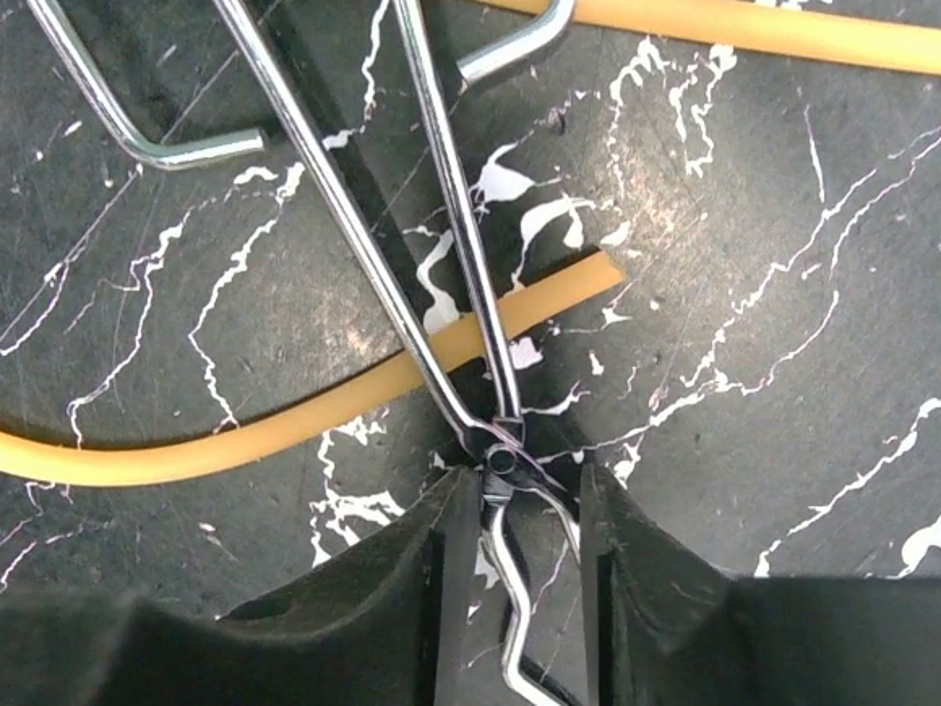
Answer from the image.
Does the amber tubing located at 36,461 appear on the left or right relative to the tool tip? left
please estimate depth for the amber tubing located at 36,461 about 0.14 meters
